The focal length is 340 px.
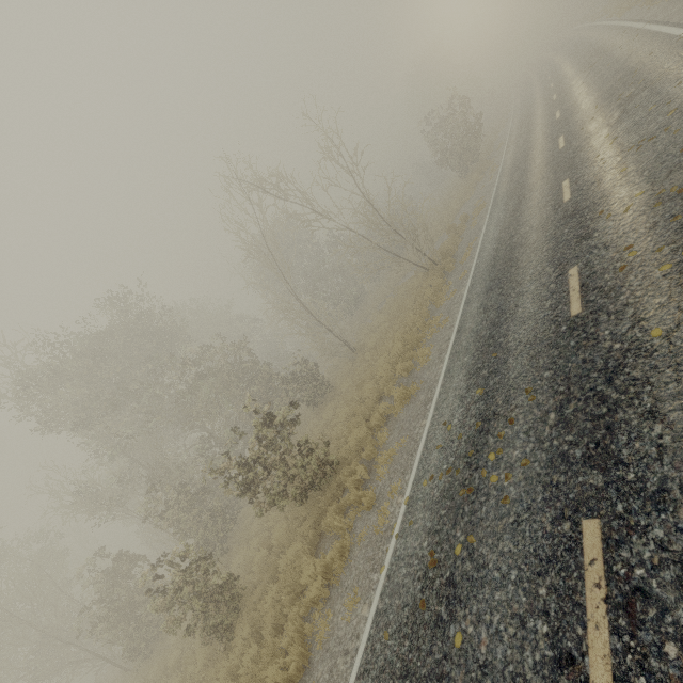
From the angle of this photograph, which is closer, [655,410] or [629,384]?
[655,410]

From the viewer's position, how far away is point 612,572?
3059mm

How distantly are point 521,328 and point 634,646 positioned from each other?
519 cm

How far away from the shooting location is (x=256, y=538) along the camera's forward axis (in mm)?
13508

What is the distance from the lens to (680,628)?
2508 mm

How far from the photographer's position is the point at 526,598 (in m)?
3.54

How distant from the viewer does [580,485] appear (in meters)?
3.81

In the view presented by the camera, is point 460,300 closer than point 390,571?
No

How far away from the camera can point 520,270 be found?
868 centimetres

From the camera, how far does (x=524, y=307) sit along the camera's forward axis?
7.31 metres

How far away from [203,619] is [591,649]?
1003cm

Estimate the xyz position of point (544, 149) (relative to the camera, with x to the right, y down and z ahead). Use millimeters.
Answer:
(8316, -7836, 13969)

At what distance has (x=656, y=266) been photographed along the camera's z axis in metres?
4.93

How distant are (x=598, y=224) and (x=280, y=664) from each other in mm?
10901

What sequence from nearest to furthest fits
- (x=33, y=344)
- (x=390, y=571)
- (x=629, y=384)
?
(x=629, y=384)
(x=390, y=571)
(x=33, y=344)

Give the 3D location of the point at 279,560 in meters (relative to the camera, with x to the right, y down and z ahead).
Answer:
(-1.77, 6.21, 9.67)

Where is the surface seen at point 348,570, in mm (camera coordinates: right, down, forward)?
(144, 4763, 7105)

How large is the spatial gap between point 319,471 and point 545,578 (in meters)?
7.08

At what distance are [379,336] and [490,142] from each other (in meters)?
24.3

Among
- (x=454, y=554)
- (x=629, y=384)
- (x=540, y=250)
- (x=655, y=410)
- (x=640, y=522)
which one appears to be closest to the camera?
(x=640, y=522)

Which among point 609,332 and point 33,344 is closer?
point 609,332

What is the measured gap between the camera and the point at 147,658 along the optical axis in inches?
606
